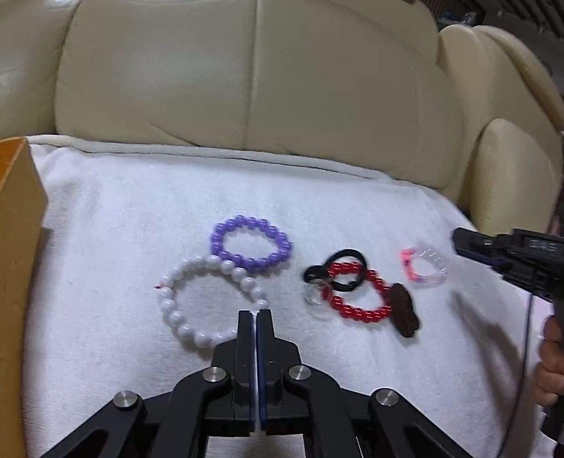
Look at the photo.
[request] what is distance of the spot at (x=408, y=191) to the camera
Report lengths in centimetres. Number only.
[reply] 38.4
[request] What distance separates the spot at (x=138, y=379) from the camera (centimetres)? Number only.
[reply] 11.8
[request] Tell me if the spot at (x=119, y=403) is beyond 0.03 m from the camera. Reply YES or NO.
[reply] YES
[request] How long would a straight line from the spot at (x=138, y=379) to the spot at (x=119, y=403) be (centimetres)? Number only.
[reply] 7.8
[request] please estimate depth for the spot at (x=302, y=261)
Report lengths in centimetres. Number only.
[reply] 21.5
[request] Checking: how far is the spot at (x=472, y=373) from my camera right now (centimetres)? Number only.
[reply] 18.7
